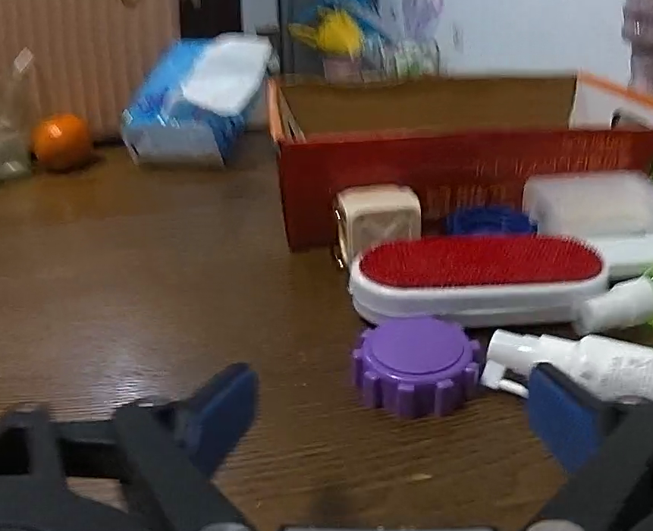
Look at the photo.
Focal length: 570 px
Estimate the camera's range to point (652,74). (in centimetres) 69.1
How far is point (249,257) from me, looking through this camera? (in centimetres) 35.3
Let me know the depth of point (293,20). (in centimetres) 297.9
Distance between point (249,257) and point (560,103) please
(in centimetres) 40.5
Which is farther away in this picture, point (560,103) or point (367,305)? point (560,103)
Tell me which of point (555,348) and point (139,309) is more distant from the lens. point (139,309)
